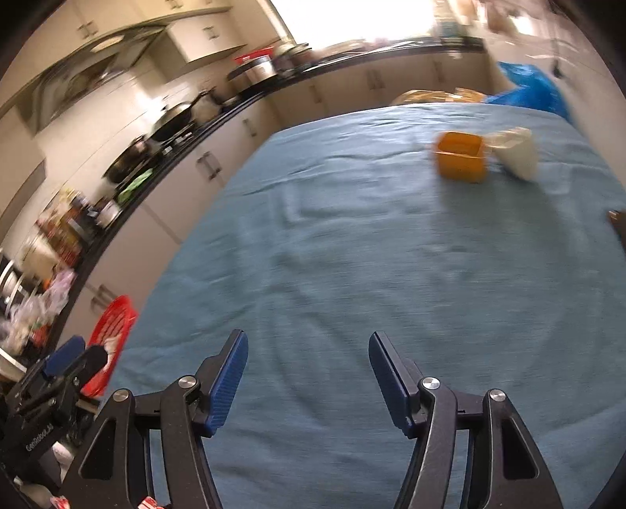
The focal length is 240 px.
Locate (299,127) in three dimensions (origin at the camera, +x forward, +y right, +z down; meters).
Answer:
(0.522, -0.031, -0.303)

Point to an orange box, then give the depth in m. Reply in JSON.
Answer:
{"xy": [462, 156], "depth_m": 0.198}

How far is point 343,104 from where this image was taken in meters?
1.304

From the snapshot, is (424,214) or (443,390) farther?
(424,214)

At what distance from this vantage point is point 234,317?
0.699ft

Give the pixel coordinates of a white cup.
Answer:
[517,154]

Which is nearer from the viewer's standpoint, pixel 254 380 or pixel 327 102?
pixel 254 380

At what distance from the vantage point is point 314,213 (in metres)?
0.269

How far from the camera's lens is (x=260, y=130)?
1.363 metres

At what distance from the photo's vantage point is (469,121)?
29.4 cm

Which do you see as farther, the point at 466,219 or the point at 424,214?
the point at 424,214

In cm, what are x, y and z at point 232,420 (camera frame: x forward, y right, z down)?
(14.4, -6.0, 12.4)

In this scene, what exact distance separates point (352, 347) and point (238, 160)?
1298 millimetres

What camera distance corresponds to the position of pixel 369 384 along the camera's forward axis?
0.438ft

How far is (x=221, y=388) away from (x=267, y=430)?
0.308ft

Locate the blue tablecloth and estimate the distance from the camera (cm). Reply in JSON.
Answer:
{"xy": [391, 254], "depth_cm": 19.3}

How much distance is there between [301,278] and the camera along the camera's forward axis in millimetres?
213

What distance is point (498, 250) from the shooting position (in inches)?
6.02

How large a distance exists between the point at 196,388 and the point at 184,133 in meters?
1.475

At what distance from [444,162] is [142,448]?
1.009 ft
